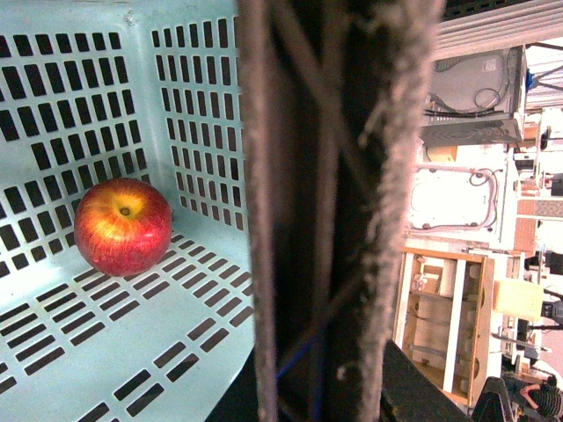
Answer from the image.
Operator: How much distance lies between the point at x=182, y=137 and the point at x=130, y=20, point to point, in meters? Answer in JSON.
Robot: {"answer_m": 0.099}
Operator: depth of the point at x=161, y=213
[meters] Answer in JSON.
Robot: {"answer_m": 0.279}
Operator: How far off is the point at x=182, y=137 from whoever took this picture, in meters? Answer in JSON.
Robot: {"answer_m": 0.312}
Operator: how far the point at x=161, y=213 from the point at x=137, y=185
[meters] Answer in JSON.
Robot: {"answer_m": 0.028}
